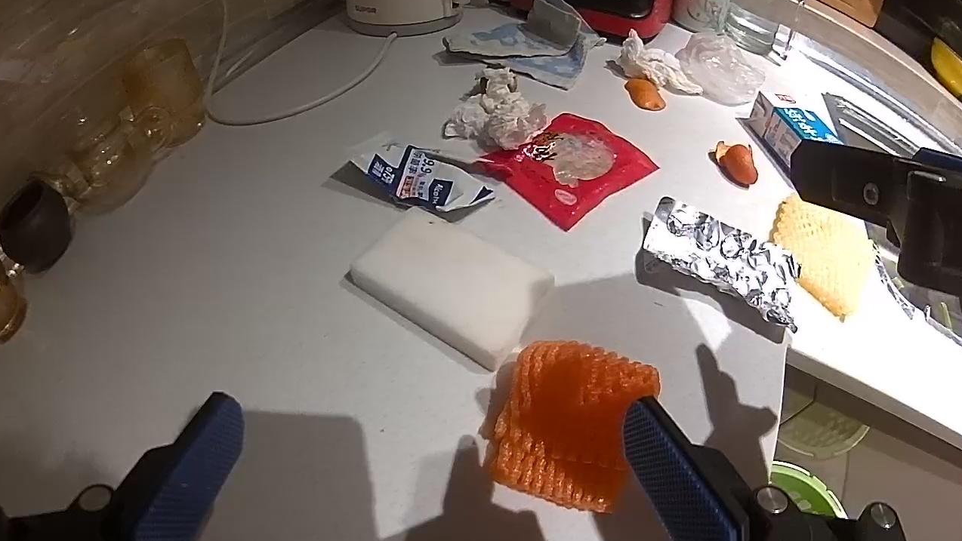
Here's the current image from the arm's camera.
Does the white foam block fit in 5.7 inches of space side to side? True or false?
true
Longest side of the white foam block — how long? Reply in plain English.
Maybe 3.8 inches.
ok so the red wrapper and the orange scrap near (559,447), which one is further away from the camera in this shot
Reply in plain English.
The red wrapper lies farther out.
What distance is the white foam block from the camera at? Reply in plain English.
10.0 inches, roughly.
